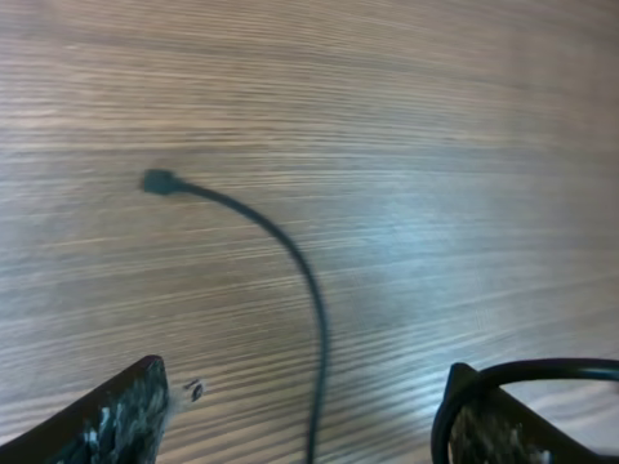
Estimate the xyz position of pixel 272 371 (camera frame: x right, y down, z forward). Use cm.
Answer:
(-2.2, 8.5, 25.4)

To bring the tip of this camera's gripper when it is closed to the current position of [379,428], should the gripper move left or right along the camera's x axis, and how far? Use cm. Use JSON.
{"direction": "right", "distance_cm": 5.0}

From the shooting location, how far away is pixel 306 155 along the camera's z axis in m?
0.26

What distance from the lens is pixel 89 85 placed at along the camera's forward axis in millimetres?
208

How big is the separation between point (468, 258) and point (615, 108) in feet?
0.79

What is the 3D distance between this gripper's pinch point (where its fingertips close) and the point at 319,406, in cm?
19.1

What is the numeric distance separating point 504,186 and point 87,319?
311 mm

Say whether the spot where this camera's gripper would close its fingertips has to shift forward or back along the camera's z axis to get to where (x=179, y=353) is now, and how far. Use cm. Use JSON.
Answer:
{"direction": "forward", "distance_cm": 13.5}

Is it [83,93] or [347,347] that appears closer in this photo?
[83,93]

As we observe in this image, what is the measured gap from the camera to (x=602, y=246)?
0.40 m

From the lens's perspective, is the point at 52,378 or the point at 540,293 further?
the point at 540,293

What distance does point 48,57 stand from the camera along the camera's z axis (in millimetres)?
200

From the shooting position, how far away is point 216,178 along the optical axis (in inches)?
9.30

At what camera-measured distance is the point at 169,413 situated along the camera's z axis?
8.98 inches

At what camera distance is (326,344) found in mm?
270

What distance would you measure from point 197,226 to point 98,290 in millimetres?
60

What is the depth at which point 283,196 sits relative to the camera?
0.835ft

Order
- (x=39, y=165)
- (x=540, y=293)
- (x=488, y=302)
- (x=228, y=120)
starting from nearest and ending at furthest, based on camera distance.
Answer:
1. (x=39, y=165)
2. (x=228, y=120)
3. (x=488, y=302)
4. (x=540, y=293)

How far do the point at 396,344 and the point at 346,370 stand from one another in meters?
0.04

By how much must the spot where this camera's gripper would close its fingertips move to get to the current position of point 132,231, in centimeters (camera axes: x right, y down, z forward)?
(-9.2, -3.4, 12.3)

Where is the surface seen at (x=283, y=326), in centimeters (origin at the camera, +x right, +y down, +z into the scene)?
(-1.6, 5.8, 25.6)

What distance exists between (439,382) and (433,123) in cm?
19.3

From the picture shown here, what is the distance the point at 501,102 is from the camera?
33.5 cm

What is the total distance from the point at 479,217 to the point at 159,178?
23.8cm

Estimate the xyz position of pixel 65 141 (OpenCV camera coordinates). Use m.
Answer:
(-0.120, -0.045, 0.204)

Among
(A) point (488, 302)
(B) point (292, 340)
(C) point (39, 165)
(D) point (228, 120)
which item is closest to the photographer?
(C) point (39, 165)

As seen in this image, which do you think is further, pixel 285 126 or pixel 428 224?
pixel 428 224
